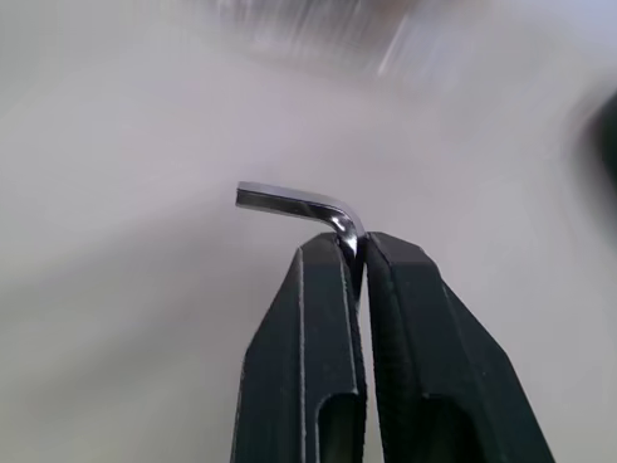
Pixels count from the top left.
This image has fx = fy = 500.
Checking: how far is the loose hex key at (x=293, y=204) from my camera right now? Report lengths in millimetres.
107 mm.

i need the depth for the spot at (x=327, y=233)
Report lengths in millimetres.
95 mm.

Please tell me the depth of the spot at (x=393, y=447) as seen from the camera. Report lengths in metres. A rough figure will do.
0.07 m.

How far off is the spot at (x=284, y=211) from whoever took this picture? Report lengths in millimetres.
110 mm.

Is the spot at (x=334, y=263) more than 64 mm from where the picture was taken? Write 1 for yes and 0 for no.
1

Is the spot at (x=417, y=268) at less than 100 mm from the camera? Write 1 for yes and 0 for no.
1

